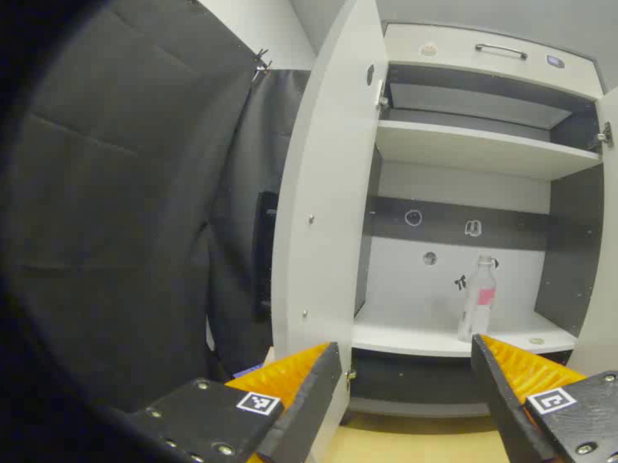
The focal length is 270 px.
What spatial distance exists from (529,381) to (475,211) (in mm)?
686

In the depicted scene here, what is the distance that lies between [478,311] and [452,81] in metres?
0.593

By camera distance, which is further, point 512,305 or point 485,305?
point 512,305

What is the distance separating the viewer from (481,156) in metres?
0.504

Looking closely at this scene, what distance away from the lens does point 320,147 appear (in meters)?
0.238

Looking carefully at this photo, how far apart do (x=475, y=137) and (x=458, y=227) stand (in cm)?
32.6

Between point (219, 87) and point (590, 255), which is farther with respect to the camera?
point (219, 87)

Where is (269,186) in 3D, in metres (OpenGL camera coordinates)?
(-0.171, 0.209, -1.106)

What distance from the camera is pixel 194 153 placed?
3.291ft

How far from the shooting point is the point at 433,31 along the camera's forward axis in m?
0.412

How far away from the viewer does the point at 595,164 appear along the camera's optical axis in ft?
1.002

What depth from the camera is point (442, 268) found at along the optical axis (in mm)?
667

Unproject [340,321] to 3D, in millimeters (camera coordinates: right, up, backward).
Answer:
(40, -154, -384)

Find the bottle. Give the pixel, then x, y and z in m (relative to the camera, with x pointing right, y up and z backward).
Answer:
(479, 298), at (0.317, -0.160, -0.426)

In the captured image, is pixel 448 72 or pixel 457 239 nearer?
pixel 448 72

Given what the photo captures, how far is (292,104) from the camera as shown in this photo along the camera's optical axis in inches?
44.73

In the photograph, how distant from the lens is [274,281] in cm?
22.0

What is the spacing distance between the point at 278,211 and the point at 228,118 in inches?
44.59
